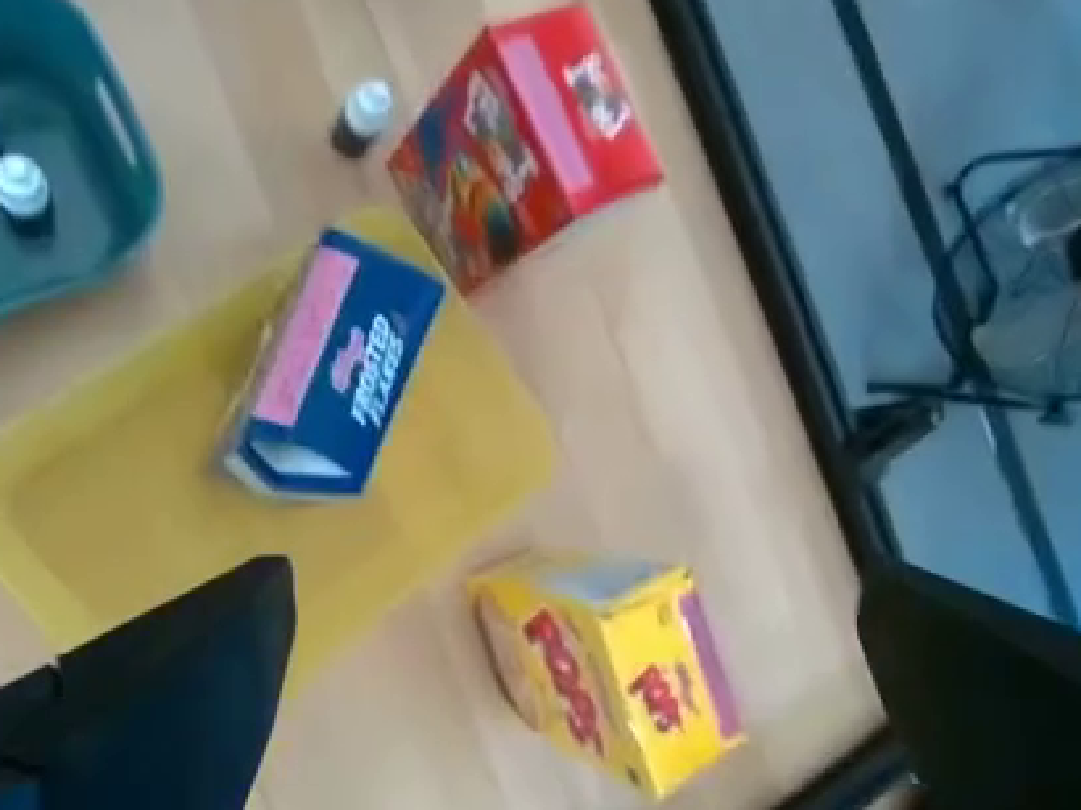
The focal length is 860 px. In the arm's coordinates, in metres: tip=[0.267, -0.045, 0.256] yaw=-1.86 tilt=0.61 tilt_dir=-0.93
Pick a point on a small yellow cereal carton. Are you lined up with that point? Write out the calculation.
Small yellow cereal carton: pixel (594, 626)
Where the gripper would land if it went straight down: (277, 569)
Gap right in the picture: about 0.089 m
Gap up in the picture: about -0.017 m
Picture right, in the arm's axes = (cos(yaw), sin(yaw)) = (cos(-1.86), sin(-1.86)) = (-0.285, -0.958)
Picture up, in the arm's axes = (-sin(yaw), cos(yaw)) = (0.958, -0.285)
Move = gap right * picture right + gap up * picture up = 0.089 * (-0.285, -0.958) + (-0.017) * (0.958, -0.285) = (-0.042, -0.080) m
Target = tip + move = (0.267, -0.045) + (-0.042, -0.080) = (0.225, -0.125) m
Length of the move = sqrt((-0.042)^2 + (-0.080)^2) = 0.090 m
Lined up (within 0.02 m)? 0.090 >= 0.02, so no
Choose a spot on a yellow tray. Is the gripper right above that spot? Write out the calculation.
Yellow tray: pixel (101, 518)
Where the gripper would land if it went straight down: (277, 569)
Gap right in the picture: about -0.069 m
Gap up in the picture: about 0.020 m
Picture right, in the arm's axes = (cos(yaw), sin(yaw)) = (cos(-1.86), sin(-1.86)) = (-0.285, -0.958)
Picture up, in the arm's axes = (-sin(yaw), cos(yaw)) = (0.958, -0.285)
Move = gap right * picture right + gap up * picture up = -0.069 * (-0.285, -0.958) + 0.020 * (0.958, -0.285) = (0.039, 0.060) m
Target = tip + move = (0.267, -0.045) + (0.039, 0.060) = (0.306, 0.015) m
Length of the move = sqrt(0.039^2 + 0.060^2) = 0.072 m
Lined up (within 0.02 m)? 0.072 >= 0.02, so no
